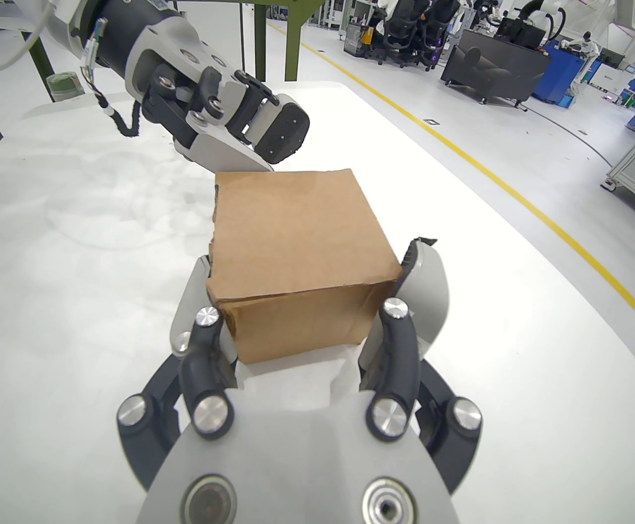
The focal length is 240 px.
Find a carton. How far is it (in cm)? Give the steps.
Position in the image: (292, 234)
Edges: (211, 267), (397, 262)
Span in pixels = √((397 − 211)² + (267 − 262)²) = 186 px
Physical span ≈ 8.1 cm
Distance from the camera = focal length × physical span / span in pixels = 240 × 8.1 / 186 = 10.5 cm
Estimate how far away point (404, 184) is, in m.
0.279
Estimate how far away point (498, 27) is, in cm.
264.8
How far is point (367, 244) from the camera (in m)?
0.112
